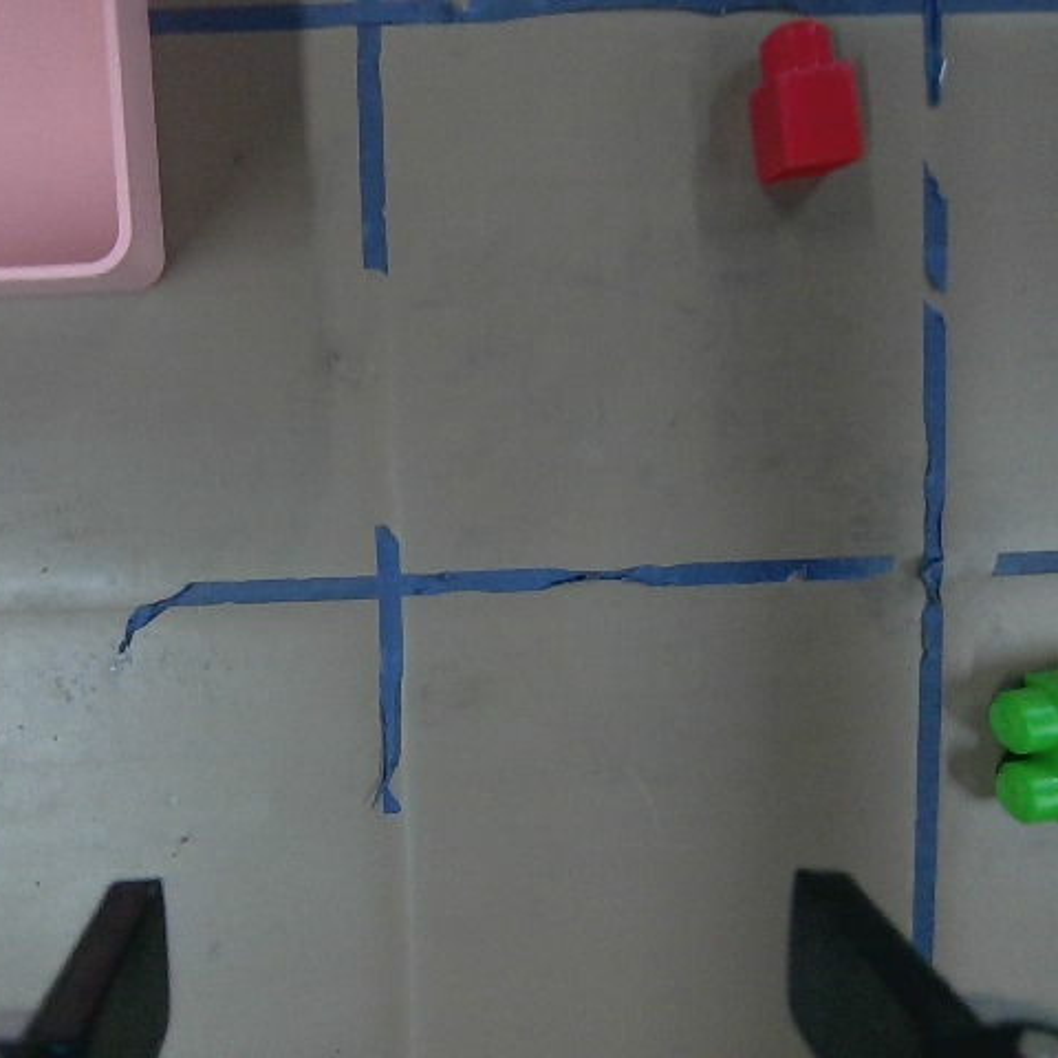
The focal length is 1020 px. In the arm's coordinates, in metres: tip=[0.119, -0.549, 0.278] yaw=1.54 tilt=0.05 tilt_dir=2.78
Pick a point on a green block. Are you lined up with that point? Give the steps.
Green block: at (1041, 721)
Where the gripper would land: (417, 633)
Error right in the image ≈ 0.262 m
Error up in the image ≈ -0.038 m
Image right, in the arm's axes = (cos(yaw), sin(yaw)) = (cos(1.54), sin(1.54)) = (0.031, 1.000)
Image up, in the arm's axes = (-sin(yaw), cos(yaw)) = (-1.000, 0.031)
Move = error right × image right + error up × image up = 0.262 × (0.031, 1.000) + (-0.038) × (-1.000, 0.031) = (0.046, 0.261) m
Target = tip + move = (0.119, -0.549) + (0.046, 0.261) = (0.165, -0.288) m
Length of the move = √(0.046² + 0.261²) = 0.265 m
Lined up (within 0.02 m)? 0.265 ≥ 0.02, so no
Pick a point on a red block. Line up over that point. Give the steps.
Red block: at (805, 104)
Where the gripper would land: (417, 633)
Error right in the image ≈ 0.154 m
Error up in the image ≈ 0.212 m
Image right, in the arm's axes = (cos(yaw), sin(yaw)) = (cos(1.54), sin(1.54)) = (0.031, 1.000)
Image up, in the arm's axes = (-sin(yaw), cos(yaw)) = (-1.000, 0.031)
Move = error right × image right + error up × image up = 0.154 × (0.031, 1.000) + 0.212 × (-1.000, 0.031) = (-0.207, 0.161) m
Target = tip + move = (0.119, -0.549) + (-0.207, 0.161) = (-0.088, -0.388) m
Length of the move = √((-0.207)² + 0.161²) = 0.262 m
Already lined up (within 0.02 m)? 0.262 ≥ 0.02, so no
